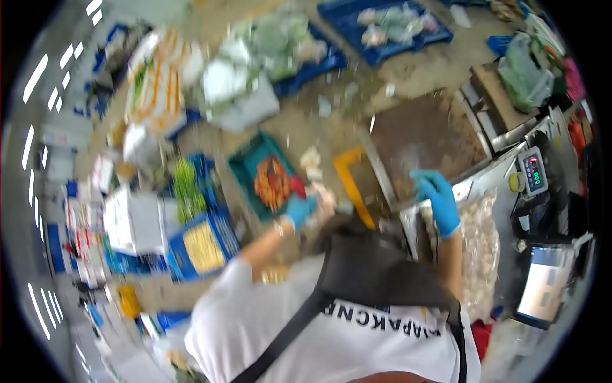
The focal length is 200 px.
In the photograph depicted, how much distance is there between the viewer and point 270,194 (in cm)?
156.4

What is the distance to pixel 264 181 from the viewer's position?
1.597 meters

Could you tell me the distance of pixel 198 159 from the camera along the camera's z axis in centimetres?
164.7

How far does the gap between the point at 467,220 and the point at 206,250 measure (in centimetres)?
176.0

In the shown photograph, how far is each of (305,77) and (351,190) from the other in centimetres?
108.9

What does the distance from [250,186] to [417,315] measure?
155.1cm

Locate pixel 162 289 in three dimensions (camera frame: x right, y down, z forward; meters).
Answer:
(-2.015, 1.442, 2.010)

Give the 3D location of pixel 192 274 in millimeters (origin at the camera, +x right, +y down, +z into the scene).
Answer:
(-980, 752, 1433)

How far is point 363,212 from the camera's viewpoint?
138.3cm

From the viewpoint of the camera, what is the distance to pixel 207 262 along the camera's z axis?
1.472m

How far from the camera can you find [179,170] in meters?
1.628

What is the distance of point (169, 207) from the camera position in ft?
4.806

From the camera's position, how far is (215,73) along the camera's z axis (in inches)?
46.23

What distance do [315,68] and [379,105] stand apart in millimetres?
684

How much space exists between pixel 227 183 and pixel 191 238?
2.042 ft

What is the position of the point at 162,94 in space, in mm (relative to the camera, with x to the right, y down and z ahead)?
(-1492, -1022, 1524)

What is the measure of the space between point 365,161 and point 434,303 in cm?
131.8

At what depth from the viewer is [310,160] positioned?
5.055 ft
